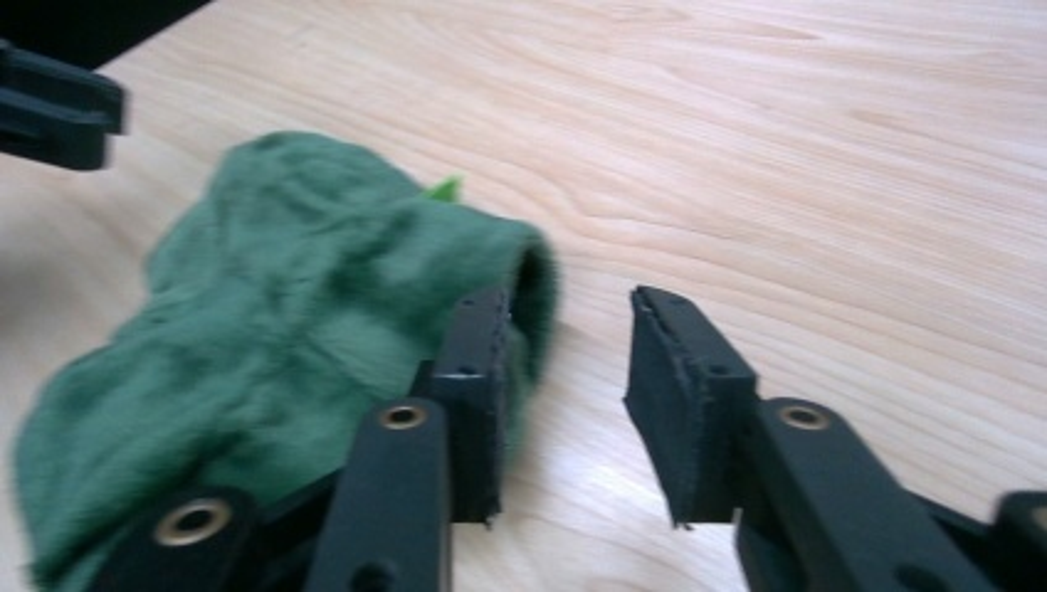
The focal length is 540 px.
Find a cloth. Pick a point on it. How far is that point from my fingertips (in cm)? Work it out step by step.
Where the fingertips would meet: at (565, 326), depth ≈ 11.2 cm
Cloth: at (285, 334), depth ≈ 15.1 cm
Forward = object depth - fingertip depth = 15.1 - 11.2 = 3.9 cm
Right of the fingertips ≈ -7.6 cm
Down from the fingertips ≈ 0.4 cm
Total distance = sqrt(forward^2 + right^2 + down^2) = sqrt(3.9^2 + (-7.6)^2 + 0.4^2) = 8.6 cm
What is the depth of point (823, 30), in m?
0.275
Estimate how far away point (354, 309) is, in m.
0.156
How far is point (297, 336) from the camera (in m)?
0.150
